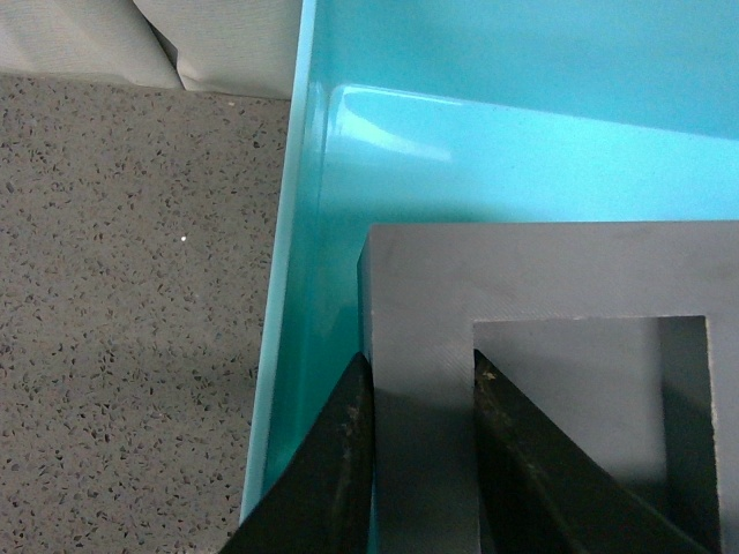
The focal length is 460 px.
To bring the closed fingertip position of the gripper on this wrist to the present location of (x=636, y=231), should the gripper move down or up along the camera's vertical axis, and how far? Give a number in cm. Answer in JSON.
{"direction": "up", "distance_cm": 2.9}

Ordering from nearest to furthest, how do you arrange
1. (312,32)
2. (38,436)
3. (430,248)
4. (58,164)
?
(430,248) → (312,32) → (38,436) → (58,164)

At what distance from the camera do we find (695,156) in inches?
10.17

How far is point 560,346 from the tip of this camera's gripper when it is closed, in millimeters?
34

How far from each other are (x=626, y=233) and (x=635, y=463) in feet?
0.173

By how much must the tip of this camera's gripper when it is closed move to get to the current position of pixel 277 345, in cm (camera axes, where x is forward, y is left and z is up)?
(0.2, 3.1, 0.5)

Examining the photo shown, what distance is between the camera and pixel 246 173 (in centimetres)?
22.2

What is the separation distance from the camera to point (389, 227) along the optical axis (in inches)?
3.60

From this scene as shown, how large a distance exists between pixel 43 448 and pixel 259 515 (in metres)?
0.169

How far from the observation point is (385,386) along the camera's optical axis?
0.285 ft

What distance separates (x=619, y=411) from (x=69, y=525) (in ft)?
0.640

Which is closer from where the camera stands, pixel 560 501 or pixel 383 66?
pixel 560 501

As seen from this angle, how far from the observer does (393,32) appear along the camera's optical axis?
0.199m

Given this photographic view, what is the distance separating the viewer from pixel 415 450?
0.086 metres

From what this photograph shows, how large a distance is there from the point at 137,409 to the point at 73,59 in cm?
16.4

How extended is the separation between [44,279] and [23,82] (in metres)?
0.101

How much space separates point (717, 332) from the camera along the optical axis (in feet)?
0.302

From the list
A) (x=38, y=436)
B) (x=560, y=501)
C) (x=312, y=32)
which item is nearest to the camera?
(x=560, y=501)

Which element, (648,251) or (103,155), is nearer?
(648,251)

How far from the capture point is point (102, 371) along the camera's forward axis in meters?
0.190

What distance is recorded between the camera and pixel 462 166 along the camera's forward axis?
0.234 meters

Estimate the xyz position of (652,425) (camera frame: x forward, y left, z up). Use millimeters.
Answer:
(104, -65, -32)

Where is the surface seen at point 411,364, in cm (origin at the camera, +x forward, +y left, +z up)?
(8.7, -0.8, -1.5)

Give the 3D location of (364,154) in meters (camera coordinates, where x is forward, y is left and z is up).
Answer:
(0.228, 0.002, 0.064)

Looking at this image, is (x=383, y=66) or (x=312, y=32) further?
(x=383, y=66)

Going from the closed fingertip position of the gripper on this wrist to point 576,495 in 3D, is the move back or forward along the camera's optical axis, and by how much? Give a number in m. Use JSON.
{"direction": "back", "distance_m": 0.039}

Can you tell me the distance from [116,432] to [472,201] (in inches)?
7.47
